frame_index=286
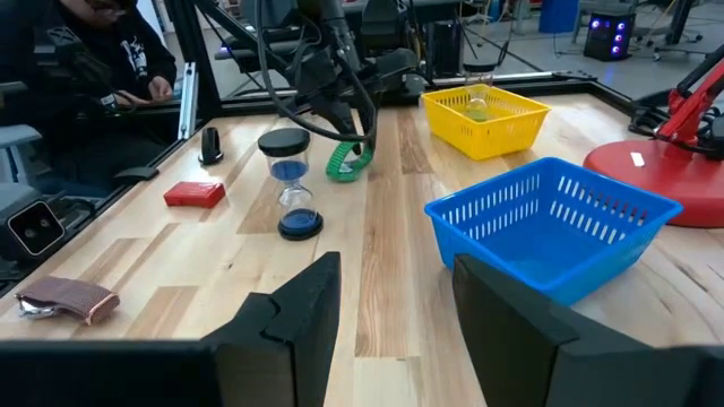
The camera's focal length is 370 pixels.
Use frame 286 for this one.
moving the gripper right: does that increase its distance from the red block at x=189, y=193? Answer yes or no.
Yes
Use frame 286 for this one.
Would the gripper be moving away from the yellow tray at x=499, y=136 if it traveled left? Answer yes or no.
Yes
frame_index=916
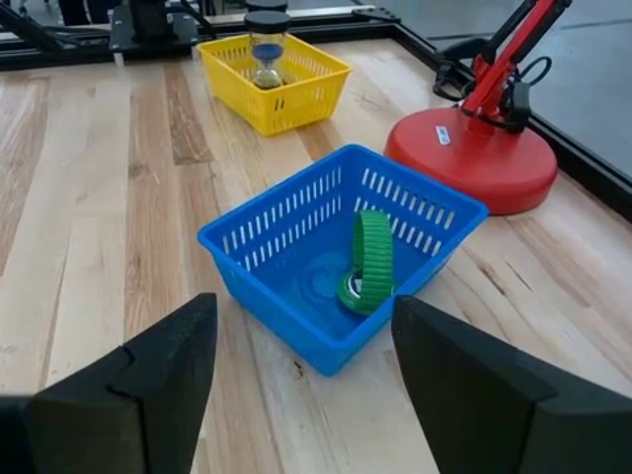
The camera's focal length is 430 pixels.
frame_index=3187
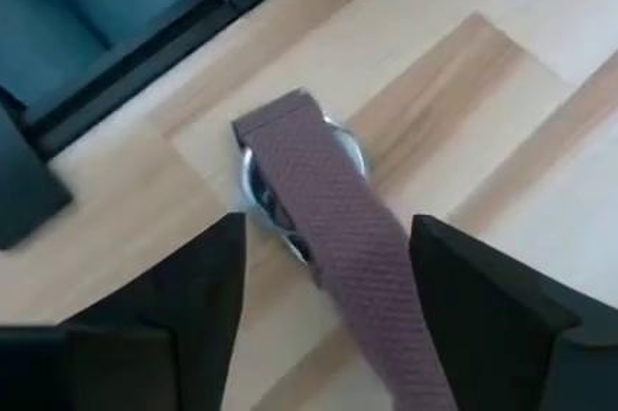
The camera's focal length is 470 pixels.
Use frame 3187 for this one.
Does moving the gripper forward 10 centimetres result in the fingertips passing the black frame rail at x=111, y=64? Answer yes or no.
Yes
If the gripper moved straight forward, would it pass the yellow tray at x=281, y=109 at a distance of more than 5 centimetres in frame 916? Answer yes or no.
No
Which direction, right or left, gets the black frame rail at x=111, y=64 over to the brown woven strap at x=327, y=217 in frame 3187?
Right
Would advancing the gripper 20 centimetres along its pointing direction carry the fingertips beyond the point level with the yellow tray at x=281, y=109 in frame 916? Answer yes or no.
No
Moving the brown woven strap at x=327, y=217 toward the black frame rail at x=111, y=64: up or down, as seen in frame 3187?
Up
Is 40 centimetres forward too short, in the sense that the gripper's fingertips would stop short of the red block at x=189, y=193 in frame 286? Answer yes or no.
No
